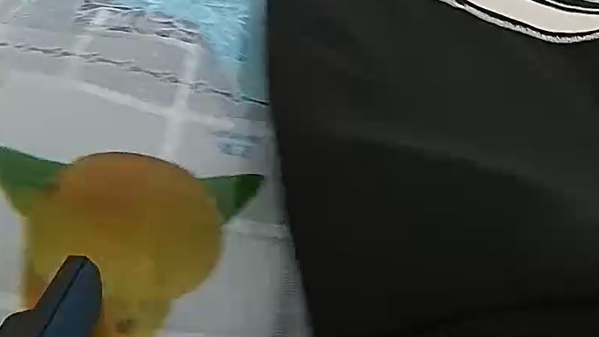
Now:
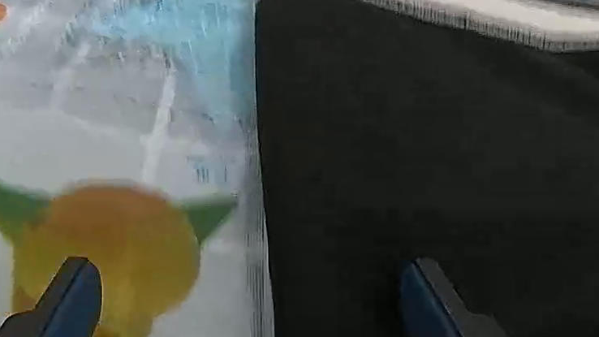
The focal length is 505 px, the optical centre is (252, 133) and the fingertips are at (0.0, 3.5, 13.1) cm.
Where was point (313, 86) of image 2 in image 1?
[329, 64]
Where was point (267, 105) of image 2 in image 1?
[282, 82]
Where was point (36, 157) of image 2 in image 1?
[50, 122]
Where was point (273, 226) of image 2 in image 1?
[292, 206]
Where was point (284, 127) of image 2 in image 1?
[300, 106]
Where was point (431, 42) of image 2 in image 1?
[442, 30]
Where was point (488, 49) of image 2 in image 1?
[497, 43]
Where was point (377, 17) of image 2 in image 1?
[389, 0]
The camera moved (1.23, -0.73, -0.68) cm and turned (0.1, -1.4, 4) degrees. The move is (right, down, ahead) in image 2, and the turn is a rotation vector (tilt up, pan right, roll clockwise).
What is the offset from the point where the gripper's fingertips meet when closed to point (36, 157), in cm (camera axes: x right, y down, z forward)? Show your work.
In image 1: (50, 122)
Lens distortion: too large to triangulate
Depth by eye ≈ 16.5 cm
Right of the camera ≈ -7.5 cm
Down from the camera ≈ 0.8 cm
From the fingertips = (right, down, depth) − fingertips = (-7.5, 0.8, 16.5) − (0.0, 3.5, 13.1) = (-7.5, -2.7, 3.4) cm
Between the fingers? no
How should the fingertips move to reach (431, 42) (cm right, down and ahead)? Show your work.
In image 1: (442, 30)
Lens distortion: too large to triangulate
Depth by eye ≈ 21.3 cm
Right of the camera ≈ 8.0 cm
Down from the camera ≈ -4.1 cm
From the fingertips = (right, down, depth) − fingertips = (8.0, -4.1, 21.3) − (0.0, 3.5, 13.1) = (8.0, -7.6, 8.2) cm
Between the fingers? no
